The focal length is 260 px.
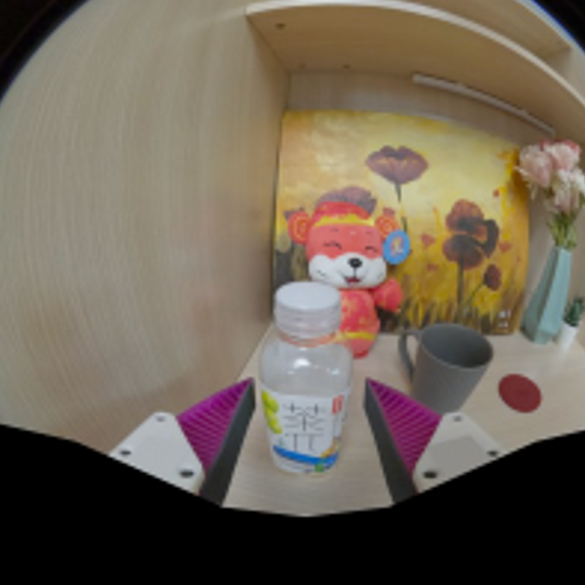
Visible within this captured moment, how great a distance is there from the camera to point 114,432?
0.123m

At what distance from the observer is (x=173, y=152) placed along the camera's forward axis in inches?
6.52

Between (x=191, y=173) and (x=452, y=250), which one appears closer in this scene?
(x=191, y=173)

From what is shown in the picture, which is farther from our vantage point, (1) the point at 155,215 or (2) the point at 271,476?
(2) the point at 271,476

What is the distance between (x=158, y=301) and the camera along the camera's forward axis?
18.0 cm

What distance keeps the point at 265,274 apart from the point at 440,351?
11.74 inches

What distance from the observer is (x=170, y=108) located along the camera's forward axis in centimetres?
14.3

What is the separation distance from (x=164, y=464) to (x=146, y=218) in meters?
0.153

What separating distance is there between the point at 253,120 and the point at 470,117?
1.437 feet

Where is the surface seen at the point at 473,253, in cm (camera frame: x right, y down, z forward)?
(31.9, -6.5, 37.4)

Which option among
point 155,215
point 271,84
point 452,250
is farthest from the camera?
point 452,250

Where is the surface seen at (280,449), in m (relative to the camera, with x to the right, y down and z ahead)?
(-0.011, 0.130, 0.185)

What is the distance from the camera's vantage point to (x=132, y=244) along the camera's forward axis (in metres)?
0.146

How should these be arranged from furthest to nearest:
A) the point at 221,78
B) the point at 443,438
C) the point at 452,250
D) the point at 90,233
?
the point at 452,250 → the point at 221,78 → the point at 90,233 → the point at 443,438

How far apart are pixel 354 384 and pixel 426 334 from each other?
0.125 meters

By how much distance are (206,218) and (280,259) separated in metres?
0.224

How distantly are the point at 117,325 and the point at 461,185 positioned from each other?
0.509 meters

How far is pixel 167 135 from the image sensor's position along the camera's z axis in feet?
0.498

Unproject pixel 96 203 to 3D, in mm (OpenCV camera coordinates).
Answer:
(-112, -48, 108)

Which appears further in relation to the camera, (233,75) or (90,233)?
(233,75)

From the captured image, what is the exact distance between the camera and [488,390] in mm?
275

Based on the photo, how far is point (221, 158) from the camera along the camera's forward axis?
0.783 ft

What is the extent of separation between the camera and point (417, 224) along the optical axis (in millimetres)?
388
